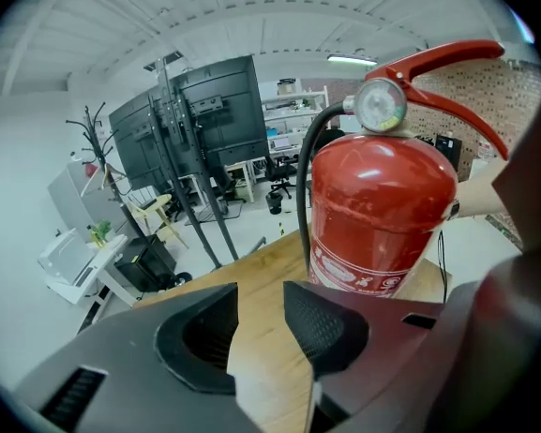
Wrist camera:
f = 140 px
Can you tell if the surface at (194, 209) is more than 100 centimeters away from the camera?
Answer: yes
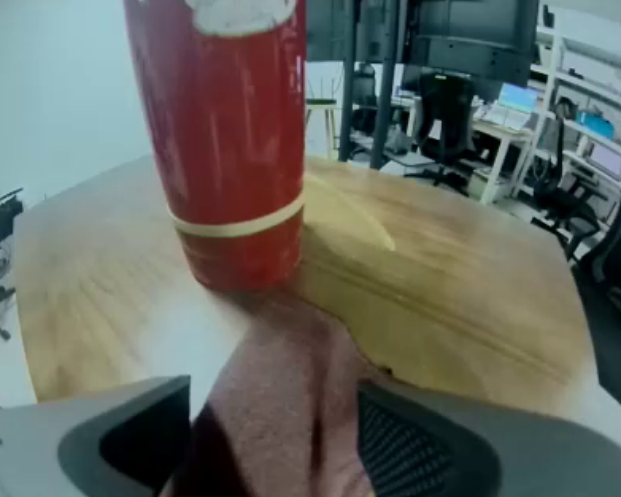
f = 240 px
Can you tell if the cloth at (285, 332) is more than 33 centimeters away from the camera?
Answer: no
